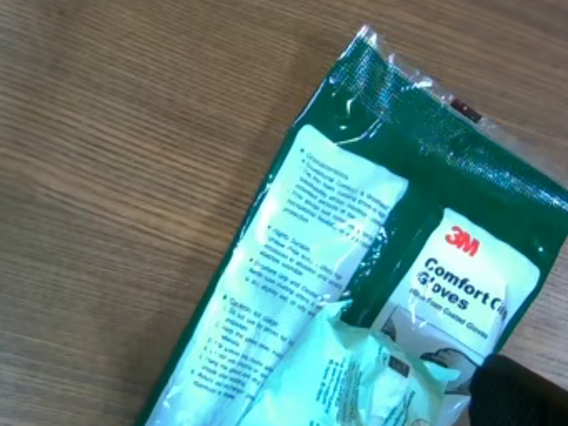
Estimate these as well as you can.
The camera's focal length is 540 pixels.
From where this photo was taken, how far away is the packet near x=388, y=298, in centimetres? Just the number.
24.3
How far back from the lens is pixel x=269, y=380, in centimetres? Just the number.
22.1
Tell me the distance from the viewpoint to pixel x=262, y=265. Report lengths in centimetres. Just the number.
22.2
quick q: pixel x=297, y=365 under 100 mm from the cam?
no
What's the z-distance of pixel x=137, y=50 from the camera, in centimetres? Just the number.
21.7
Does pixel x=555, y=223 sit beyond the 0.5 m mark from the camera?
no
